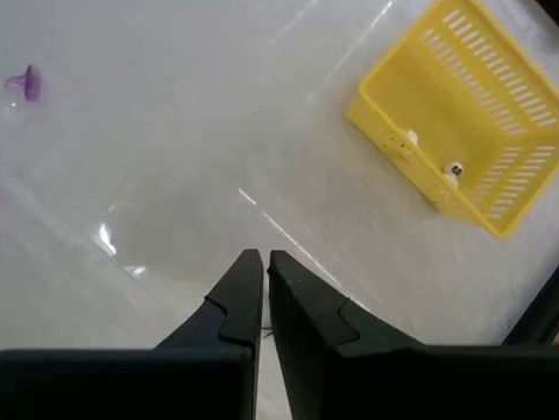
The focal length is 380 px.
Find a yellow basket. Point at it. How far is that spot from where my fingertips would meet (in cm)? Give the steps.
Where the fingertips would meet: pixel (275, 274), depth ≈ 10.9 cm
Yellow basket: pixel (472, 117), depth ≈ 32.4 cm
Ahead = object depth − fingertip depth = 32.4 − 10.9 = 21.5 cm
Right of the fingertips ≈ 19.0 cm
Down from the fingertips ≈ -9.8 cm
Distance = √(ahead² + right² + down²) = √(21.5² + 19.0² + (-9.8)²) = 30.3 cm
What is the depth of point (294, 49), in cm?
30.2
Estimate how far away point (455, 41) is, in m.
0.293
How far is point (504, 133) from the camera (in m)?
0.323
